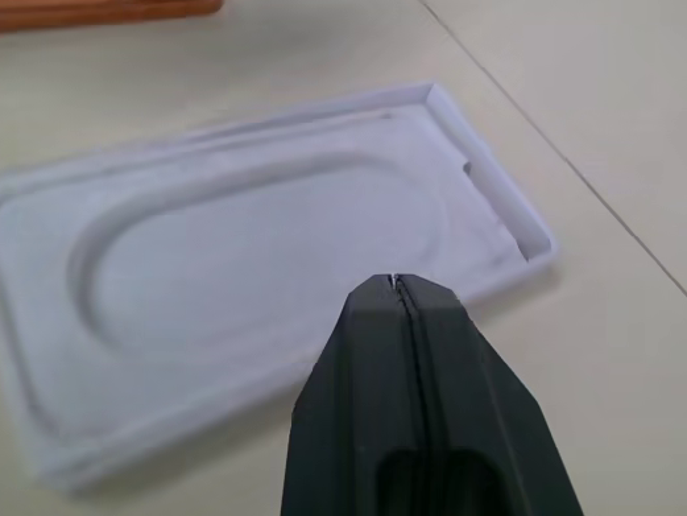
**Would the spot at 77,453 be farther from the viewpoint than the spot at 509,284?
[A] Yes
[B] No**
[B]

**Would the spot at 186,362 be farther from the viewpoint than the spot at 288,71?
[A] No
[B] Yes**
[A]

**Would the spot at 240,144 be farther from the viewpoint than the spot at 239,21?
[A] Yes
[B] No**
[B]

**Can you tell how far the spot at 165,455 is from the camera?
[A] 14.0 cm
[B] 6.7 cm
[C] 61.7 cm
[D] 29.4 cm**
[A]

